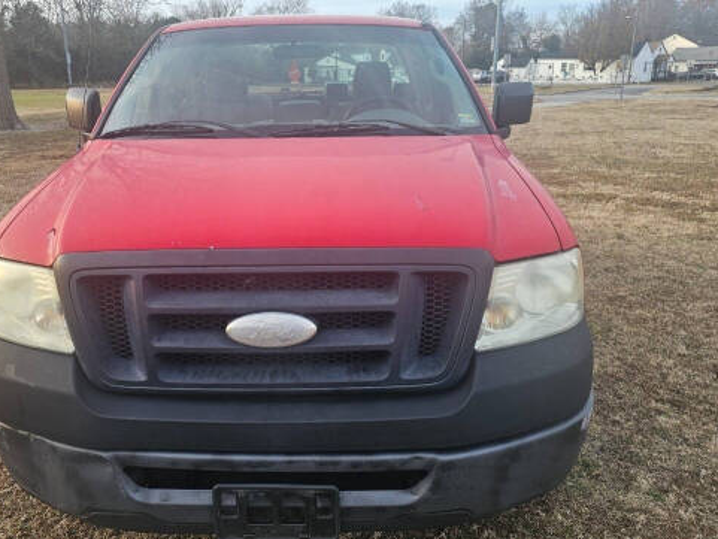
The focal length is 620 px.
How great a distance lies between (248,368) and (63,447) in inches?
22.2

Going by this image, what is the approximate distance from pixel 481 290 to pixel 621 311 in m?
3.12

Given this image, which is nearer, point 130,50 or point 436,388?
point 436,388

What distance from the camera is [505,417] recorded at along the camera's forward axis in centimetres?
175

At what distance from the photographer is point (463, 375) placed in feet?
5.78

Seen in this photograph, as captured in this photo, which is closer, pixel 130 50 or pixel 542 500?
pixel 542 500

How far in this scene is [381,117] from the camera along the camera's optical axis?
2872 millimetres

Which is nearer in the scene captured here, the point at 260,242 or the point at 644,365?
the point at 260,242

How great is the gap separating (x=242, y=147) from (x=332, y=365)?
1.07m

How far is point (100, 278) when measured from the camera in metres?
1.70

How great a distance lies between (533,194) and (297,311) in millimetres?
952

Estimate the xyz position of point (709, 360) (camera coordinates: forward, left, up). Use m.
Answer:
(3.76, -2.03, -0.53)

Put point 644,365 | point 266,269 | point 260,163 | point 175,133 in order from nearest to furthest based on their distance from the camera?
point 266,269 → point 260,163 → point 175,133 → point 644,365

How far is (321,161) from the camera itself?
7.30 ft

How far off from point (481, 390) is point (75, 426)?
1124 millimetres

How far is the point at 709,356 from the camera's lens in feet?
12.5

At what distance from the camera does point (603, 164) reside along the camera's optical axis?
451 inches

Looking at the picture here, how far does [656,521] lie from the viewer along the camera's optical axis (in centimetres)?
245

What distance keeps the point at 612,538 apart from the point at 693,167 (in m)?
10.3

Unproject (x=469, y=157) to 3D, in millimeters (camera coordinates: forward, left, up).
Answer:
(2371, -412, 421)

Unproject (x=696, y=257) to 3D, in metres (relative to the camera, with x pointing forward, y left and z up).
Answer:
(5.76, -2.99, 0.11)

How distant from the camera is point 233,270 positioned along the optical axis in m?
1.66

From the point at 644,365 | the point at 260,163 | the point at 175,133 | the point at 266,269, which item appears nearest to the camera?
the point at 266,269
